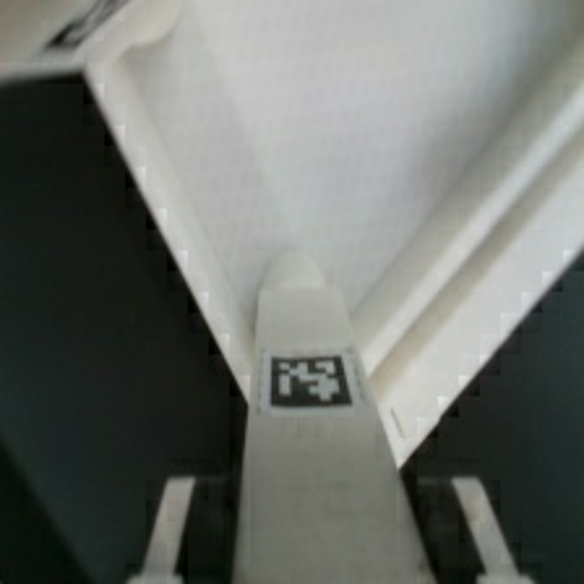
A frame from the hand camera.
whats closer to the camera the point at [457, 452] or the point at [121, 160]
The point at [121, 160]

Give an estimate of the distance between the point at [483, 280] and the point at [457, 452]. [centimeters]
7.0 cm

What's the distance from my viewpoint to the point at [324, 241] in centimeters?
19.2 cm

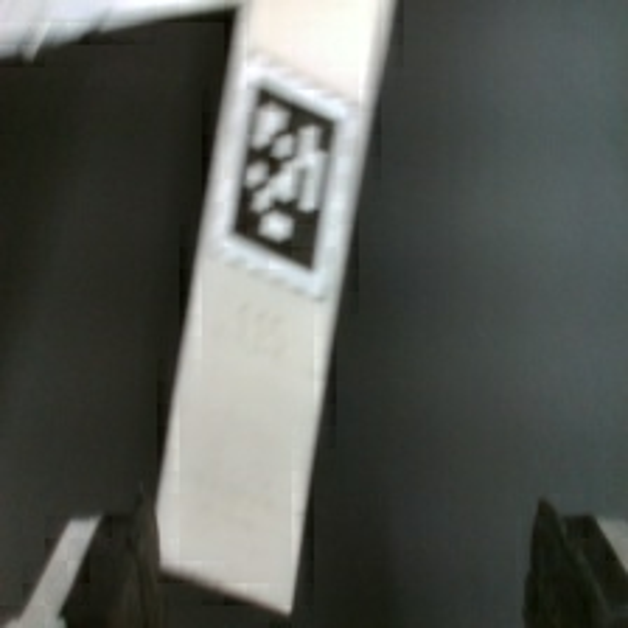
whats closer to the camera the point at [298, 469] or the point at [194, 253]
The point at [298, 469]

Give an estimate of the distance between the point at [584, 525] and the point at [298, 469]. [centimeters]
5.2 cm

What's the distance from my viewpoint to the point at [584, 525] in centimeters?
7.5 cm

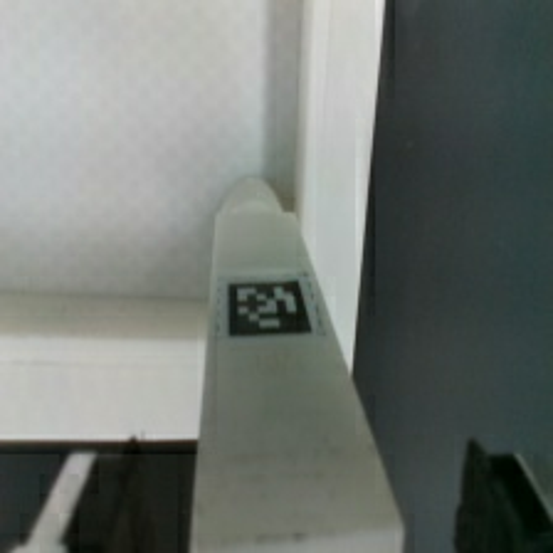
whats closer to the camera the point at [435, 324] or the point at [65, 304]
The point at [65, 304]

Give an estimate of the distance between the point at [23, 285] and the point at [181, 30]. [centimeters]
9.9 cm

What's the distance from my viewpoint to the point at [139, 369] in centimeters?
16.7 cm

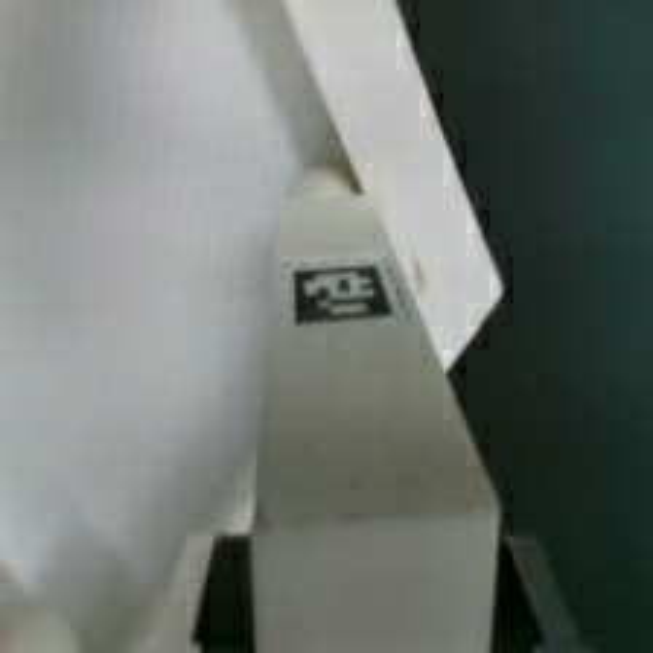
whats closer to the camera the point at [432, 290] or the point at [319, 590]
The point at [319, 590]

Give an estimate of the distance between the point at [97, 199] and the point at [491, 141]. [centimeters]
15.2 cm

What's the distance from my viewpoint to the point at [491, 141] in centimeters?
18.5 cm

